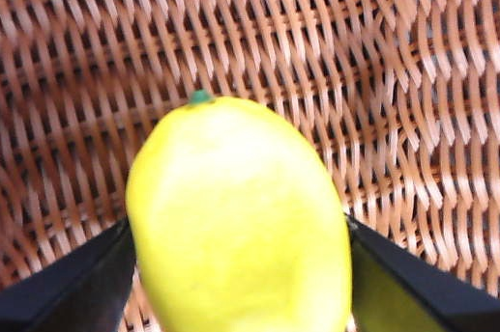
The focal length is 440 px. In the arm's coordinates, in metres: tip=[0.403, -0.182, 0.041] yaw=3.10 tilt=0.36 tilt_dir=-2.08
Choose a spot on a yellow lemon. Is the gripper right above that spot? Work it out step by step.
Yellow lemon: pixel (239, 243)
Where the gripper would land: (237, 227)
Error right in the image ≈ -0.005 m
Error up in the image ≈ 0.004 m
Image right, in the arm's axes = (cos(yaw), sin(yaw)) = (cos(3.10), sin(3.10)) = (-0.999, 0.042)
Image up, in the arm's axes = (-sin(yaw), cos(yaw)) = (-0.042, -0.999)
Move = error right × image right + error up × image up = -0.005 × (-0.999, 0.042) + 0.004 × (-0.042, -0.999) = (0.005, -0.004) m
Goal = tip + move = (0.403, -0.182) + (0.005, -0.004) = (0.408, -0.186) m
Distance to move = √(0.005² + (-0.004)²) = 0.006 m
Lined up (within 0.02 m)? 0.006 < 0.02, so yes
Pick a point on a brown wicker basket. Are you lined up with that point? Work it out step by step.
Brown wicker basket: pixel (355, 52)
Where the gripper would land: (237, 227)
Error right in the image ≈ 0.046 m
Error up in the image ≈ 0.057 m
Image right, in the arm's axes = (cos(yaw), sin(yaw)) = (cos(3.10), sin(3.10)) = (-0.999, 0.042)
Image up, in the arm's axes = (-sin(yaw), cos(yaw)) = (-0.042, -0.999)
Move = error right × image right + error up × image up = 0.046 × (-0.999, 0.042) + 0.057 × (-0.042, -0.999) = (-0.048, -0.055) m
Goal = tip + move = (0.403, -0.182) + (-0.048, -0.055) = (0.355, -0.237) m
Distance to move = √((-0.048)² + (-0.055)²) = 0.073 m
Lined up (within 0.02 m)? 0.073 ≥ 0.02, so no
